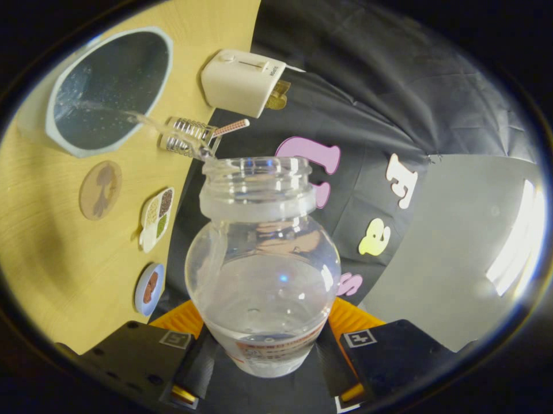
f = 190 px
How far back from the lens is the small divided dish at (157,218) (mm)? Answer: Its depth is about 355 mm.
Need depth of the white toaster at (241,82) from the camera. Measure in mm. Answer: Close to 281 mm.
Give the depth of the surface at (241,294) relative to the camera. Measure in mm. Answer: The depth is 62 mm.
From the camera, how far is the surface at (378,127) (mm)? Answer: I'd estimate 859 mm.
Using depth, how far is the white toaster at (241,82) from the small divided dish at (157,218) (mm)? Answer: Just about 368 mm.
